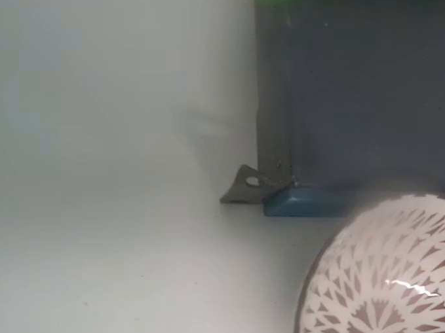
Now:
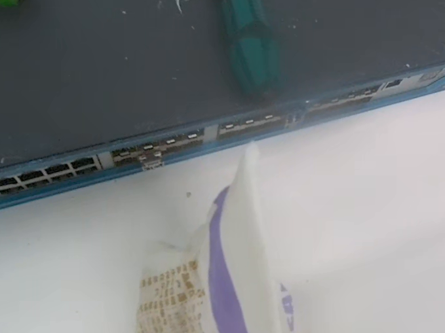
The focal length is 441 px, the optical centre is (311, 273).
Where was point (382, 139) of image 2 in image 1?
out of view
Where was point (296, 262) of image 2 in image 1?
out of view
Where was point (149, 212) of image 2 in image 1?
out of view
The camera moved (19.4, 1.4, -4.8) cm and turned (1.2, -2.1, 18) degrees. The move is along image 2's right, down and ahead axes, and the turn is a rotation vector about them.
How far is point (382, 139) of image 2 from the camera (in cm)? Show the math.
In image 1: out of view, so can't triangulate
Depth by eye: about 35.8 cm
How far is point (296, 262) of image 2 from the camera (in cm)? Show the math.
In image 1: out of view, so can't triangulate
Depth by eye: about 32.1 cm
